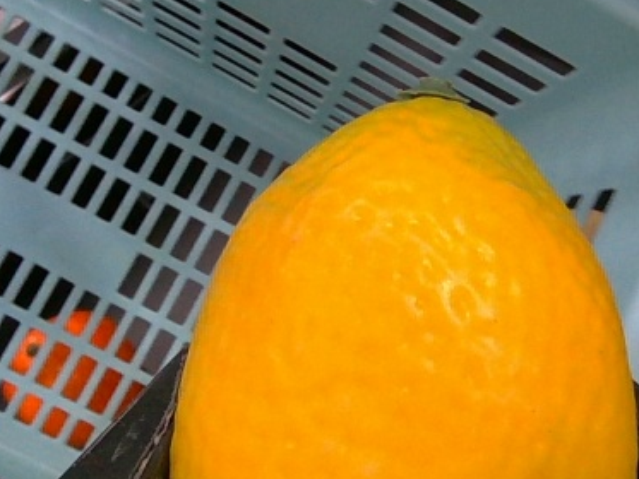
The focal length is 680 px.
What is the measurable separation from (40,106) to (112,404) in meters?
0.153

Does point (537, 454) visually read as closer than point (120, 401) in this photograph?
Yes

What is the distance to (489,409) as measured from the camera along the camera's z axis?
0.063 metres

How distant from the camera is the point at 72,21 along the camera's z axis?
0.328 meters

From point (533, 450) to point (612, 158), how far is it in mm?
157

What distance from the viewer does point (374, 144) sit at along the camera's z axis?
2.92 inches

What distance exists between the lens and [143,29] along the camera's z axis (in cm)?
31.7

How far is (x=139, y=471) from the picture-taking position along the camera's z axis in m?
0.071

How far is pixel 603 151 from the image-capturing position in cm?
20.3

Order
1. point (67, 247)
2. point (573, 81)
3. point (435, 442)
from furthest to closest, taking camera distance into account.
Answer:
point (67, 247)
point (573, 81)
point (435, 442)

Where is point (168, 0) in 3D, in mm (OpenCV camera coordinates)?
(-61, -97, 275)

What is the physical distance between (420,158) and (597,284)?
2.4 centimetres

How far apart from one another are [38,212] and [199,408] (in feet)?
0.933

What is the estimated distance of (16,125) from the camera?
1.078ft

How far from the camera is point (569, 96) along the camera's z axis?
0.209m

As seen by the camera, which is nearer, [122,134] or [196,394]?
[196,394]

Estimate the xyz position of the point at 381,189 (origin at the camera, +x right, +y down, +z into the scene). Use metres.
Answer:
(0.006, -0.005, 0.069)

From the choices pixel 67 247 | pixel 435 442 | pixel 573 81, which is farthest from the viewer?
pixel 67 247

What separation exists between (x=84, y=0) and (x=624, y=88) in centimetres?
24.0

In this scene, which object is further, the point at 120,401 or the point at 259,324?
the point at 120,401

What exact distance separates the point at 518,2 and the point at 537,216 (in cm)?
13.2

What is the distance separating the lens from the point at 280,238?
0.071m

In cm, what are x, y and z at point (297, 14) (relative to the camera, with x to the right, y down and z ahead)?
(-0.8, -7.9, 23.8)
